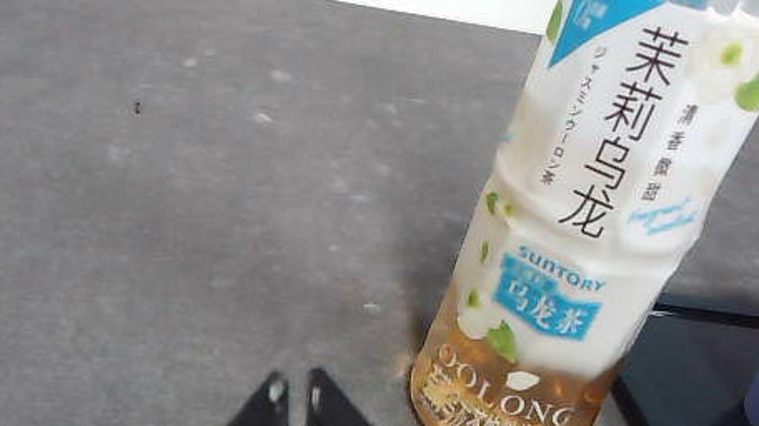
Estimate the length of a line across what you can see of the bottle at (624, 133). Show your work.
Real size ≈ 5.9 cm
Opposite edges: (523, 87), (722, 179)
Size in pixels = √((722 - 523)² + (179 - 87)²) = 219 px
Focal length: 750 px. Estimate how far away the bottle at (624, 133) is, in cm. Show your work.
Depth = focal length · real size / size in pixels = 750 · 5.9 / 219 = 20.2 cm
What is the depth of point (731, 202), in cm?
50.8
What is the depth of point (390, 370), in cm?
30.7
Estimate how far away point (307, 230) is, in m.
0.379
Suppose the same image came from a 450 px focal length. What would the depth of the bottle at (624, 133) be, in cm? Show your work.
Depth = focal length · real size / size in pixels = 450 · 5.9 / 219 = 12.1 cm
